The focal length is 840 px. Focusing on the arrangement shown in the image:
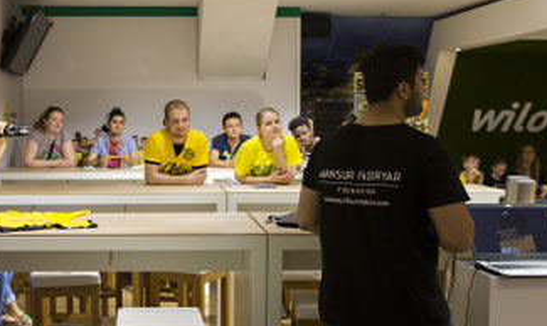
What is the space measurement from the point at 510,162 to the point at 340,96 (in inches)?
99.7

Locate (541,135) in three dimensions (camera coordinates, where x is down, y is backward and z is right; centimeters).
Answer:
(-37, -1170, 358)

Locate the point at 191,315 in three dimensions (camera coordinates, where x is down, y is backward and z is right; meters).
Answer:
(0.51, -2.83, -0.28)

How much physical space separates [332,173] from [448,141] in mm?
9347

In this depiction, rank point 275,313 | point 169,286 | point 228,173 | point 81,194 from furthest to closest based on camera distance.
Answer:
point 228,173 > point 169,286 > point 81,194 > point 275,313

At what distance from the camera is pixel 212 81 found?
416 inches

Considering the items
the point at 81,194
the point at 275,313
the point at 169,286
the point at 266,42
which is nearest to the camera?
the point at 275,313

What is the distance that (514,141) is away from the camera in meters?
11.7

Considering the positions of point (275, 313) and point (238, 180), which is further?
point (238, 180)

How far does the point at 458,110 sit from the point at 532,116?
3.34ft

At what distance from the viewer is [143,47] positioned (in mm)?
10371

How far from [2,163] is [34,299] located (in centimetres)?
602

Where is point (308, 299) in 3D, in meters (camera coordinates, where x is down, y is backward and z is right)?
(0.52, -3.20, 0.13)

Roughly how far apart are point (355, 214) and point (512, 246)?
874mm

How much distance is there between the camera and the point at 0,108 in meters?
8.63

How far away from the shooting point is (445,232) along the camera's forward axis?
220 centimetres

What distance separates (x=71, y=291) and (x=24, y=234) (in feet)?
2.33

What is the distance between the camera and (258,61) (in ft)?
33.6

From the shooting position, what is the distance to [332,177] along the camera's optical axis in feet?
7.57

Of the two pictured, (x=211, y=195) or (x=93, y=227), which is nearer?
(x=93, y=227)

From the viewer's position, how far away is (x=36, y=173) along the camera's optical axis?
22.6ft

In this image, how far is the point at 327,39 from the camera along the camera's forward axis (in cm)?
1104

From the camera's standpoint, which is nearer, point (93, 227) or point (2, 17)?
point (93, 227)
